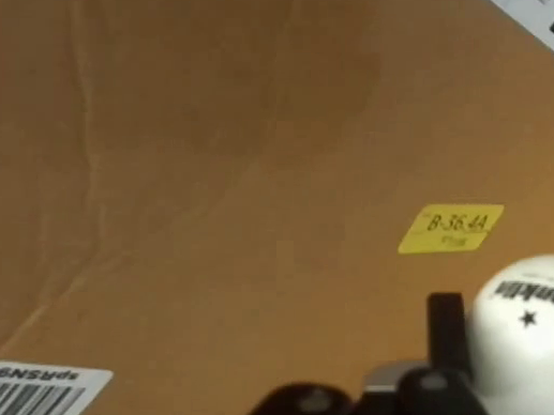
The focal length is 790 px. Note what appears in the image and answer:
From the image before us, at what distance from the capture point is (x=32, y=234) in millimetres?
221

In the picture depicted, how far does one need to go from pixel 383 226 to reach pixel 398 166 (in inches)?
1.17

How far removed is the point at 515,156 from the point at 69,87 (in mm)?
173

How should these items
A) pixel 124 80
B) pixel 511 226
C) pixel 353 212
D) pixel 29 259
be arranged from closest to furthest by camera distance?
pixel 124 80 → pixel 29 259 → pixel 353 212 → pixel 511 226

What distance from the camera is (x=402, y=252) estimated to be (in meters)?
0.306

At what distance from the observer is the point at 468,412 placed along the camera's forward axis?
0.113m

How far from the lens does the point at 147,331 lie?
271 mm

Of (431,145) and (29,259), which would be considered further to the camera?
(431,145)

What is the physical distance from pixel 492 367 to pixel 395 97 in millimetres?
116

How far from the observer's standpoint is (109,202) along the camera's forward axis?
0.224 metres

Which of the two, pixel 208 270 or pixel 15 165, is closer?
pixel 15 165

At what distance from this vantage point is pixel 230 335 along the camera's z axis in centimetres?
29.5

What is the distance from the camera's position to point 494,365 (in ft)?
0.483

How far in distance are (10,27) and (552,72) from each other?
0.177 metres

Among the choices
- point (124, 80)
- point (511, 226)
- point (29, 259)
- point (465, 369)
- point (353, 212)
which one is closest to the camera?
point (465, 369)

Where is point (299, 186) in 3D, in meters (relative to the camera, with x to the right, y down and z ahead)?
(0.008, -0.007, 0.253)

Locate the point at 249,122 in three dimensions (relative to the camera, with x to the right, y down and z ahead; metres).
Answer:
(-0.007, -0.024, 0.224)

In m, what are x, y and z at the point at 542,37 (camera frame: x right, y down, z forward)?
(0.088, -0.057, 0.253)

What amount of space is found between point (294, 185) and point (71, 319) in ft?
0.256

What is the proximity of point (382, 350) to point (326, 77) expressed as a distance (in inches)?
6.78

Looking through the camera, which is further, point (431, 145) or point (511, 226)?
point (511, 226)

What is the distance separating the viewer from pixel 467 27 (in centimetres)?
23.5

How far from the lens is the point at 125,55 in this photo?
194 mm
